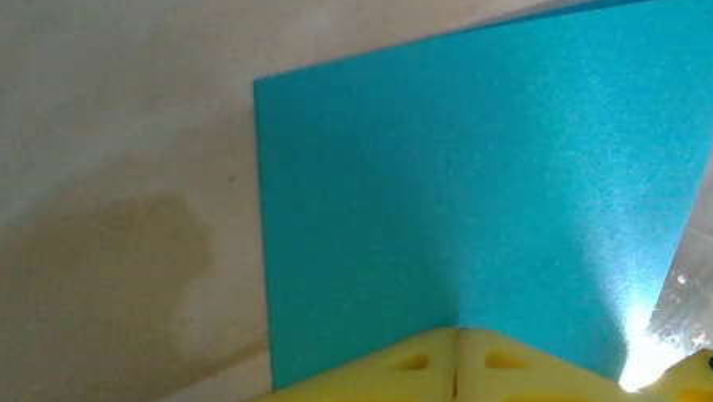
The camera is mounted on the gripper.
Left/right offset of the teal paper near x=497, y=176 with respect to the end effector in mm? Use signs: + is right. Answer: 5
Please tell me how far I should go up or down in the gripper's frame to center on the teal paper. Measure in mm. Use signs: + is down. Answer: -30
